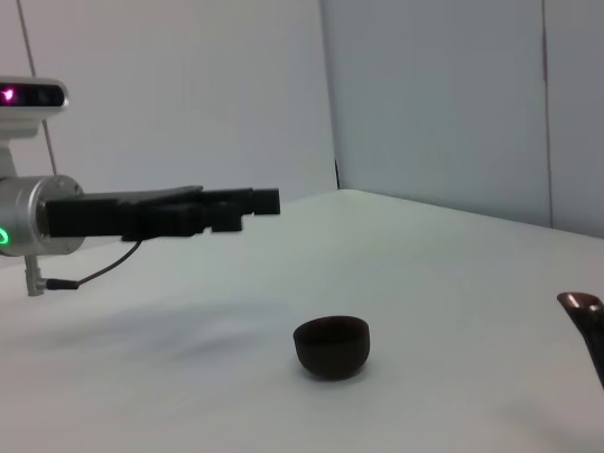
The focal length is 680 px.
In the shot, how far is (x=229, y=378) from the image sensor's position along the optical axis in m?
0.468

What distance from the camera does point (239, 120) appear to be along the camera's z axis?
938mm

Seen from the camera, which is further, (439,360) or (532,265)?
(532,265)

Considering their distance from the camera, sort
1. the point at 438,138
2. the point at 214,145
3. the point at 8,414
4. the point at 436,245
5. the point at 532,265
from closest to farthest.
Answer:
the point at 8,414 < the point at 532,265 < the point at 436,245 < the point at 438,138 < the point at 214,145

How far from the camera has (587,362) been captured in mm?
435

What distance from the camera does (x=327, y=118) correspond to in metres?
1.007

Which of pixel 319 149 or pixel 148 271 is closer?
pixel 148 271

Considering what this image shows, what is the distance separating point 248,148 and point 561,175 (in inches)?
16.94

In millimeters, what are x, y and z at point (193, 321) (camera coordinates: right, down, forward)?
(-93, 81, 580)

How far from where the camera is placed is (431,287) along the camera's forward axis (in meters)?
0.594

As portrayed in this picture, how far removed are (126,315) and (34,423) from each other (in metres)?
0.179

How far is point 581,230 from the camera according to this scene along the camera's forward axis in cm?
69.8

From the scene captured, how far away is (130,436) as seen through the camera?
0.409 metres

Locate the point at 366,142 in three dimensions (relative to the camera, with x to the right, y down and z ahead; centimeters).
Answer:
(9.3, -11.9, 96.4)

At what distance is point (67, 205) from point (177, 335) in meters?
0.148

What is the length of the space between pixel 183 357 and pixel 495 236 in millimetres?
374

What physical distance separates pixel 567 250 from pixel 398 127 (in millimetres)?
316

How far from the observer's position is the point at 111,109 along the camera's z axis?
2.790 ft

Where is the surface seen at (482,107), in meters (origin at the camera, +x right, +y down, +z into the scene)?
(0.203, -0.135, 0.766)

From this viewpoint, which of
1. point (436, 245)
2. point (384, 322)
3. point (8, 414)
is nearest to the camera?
point (8, 414)

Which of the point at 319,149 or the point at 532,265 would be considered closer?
the point at 532,265

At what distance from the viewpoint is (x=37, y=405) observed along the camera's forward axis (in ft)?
1.518

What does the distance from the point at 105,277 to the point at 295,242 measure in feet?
0.694
